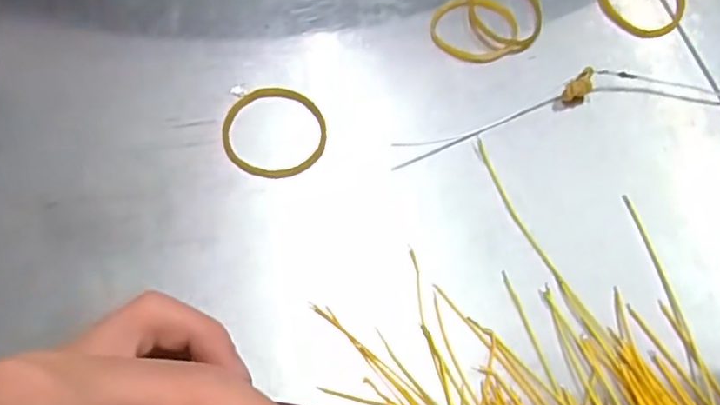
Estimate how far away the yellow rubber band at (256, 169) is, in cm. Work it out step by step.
Edge pixels: (221, 133), (327, 133)
True span ≈ 3.7 cm
Span in the image = 327 − 221 = 106 px
Focal length ≈ 610 px
Depth = focal length × true span ÷ span in the image = 610 × 3.7 ÷ 106 = 21.3 cm
